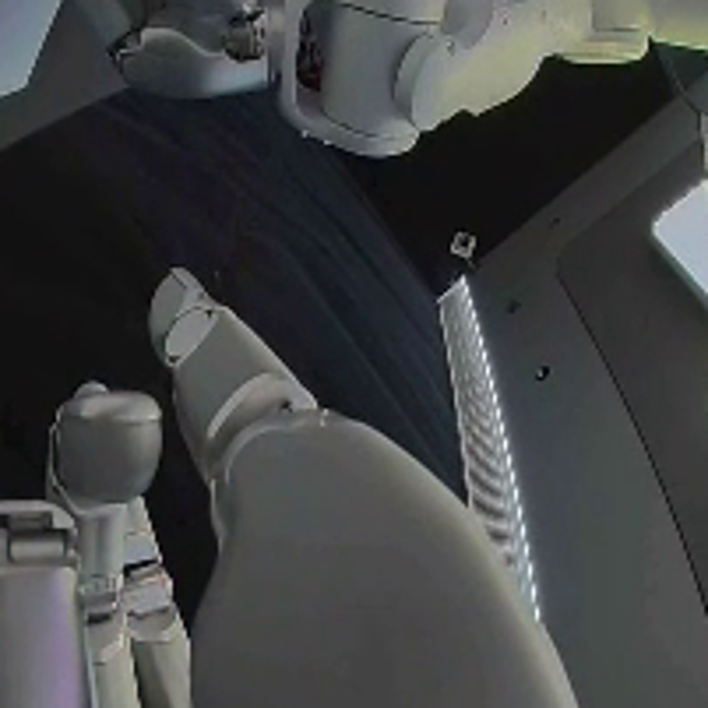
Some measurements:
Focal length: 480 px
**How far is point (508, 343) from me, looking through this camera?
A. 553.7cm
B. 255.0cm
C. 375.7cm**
B. 255.0cm

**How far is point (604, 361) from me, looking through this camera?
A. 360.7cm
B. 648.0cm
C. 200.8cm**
C. 200.8cm

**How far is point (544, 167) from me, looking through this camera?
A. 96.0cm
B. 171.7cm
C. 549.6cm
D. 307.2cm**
D. 307.2cm

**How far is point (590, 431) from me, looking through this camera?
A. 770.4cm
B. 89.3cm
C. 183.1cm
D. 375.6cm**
C. 183.1cm

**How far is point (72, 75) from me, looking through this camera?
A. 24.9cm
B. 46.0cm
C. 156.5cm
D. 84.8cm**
B. 46.0cm

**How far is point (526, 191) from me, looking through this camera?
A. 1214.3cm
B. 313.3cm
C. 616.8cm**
B. 313.3cm

